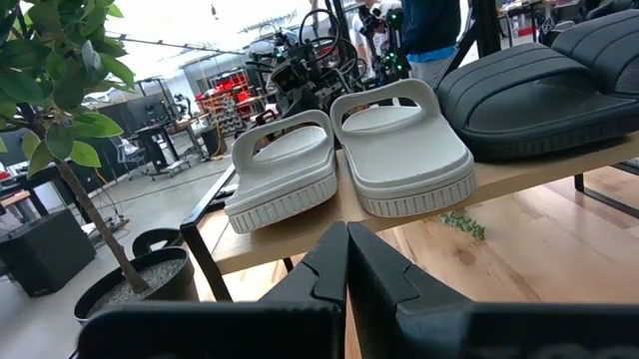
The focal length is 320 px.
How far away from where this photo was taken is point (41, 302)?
287.8 centimetres

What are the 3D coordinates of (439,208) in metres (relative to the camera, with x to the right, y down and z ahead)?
(0.075, 0.017, 0.206)

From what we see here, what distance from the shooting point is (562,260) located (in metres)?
0.326

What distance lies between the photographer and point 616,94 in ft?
0.684

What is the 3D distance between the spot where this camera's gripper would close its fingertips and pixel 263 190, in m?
0.131

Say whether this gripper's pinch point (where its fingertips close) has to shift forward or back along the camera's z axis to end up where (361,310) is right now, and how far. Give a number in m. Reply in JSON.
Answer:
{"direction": "back", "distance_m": 0.026}

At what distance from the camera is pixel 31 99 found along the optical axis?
22.3 cm

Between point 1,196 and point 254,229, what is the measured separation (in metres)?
4.574

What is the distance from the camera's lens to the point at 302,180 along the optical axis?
22.8 centimetres

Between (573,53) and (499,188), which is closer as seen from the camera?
(499,188)

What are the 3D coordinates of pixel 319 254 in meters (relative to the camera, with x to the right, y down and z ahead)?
(-0.001, 0.017, 0.078)

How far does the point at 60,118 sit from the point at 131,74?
0.212ft

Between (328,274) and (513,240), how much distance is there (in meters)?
0.384

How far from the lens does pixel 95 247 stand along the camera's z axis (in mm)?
3731

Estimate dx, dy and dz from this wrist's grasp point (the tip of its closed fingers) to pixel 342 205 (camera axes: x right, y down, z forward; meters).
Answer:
(0.006, -0.001, 0.135)

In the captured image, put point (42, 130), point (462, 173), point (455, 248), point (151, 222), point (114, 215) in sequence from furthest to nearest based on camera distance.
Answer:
point (114, 215) → point (151, 222) → point (455, 248) → point (42, 130) → point (462, 173)

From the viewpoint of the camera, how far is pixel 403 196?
19.7 cm

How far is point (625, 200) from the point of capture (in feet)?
1.240

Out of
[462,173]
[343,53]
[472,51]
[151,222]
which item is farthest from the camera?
[151,222]

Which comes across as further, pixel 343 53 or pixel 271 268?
pixel 343 53

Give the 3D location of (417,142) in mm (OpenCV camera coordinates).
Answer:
(73, -31, 246)

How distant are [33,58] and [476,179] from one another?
1.071ft

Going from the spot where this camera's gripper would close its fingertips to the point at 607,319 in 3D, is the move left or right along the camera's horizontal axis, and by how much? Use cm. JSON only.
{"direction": "right", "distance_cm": 2.2}

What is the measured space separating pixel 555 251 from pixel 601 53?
204 millimetres

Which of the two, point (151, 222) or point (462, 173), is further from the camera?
point (151, 222)

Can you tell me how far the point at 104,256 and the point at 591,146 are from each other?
14.017ft

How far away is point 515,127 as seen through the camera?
21.0 centimetres
